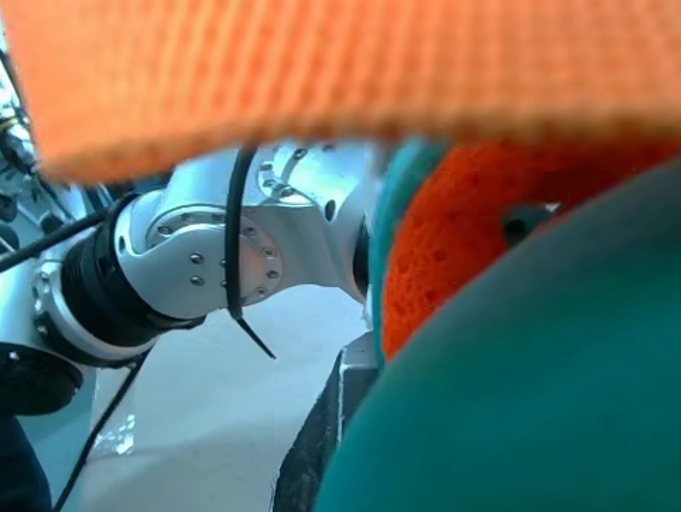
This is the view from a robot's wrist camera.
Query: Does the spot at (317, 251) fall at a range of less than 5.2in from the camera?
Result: no
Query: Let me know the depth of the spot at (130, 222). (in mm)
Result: Around 246mm.
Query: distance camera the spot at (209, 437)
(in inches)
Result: I'd say 13.9in.
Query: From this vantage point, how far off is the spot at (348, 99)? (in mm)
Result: 43mm, roughly.
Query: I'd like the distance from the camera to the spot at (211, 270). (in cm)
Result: The camera is 23.6cm from the spot at (211, 270).
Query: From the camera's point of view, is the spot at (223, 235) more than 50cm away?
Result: no
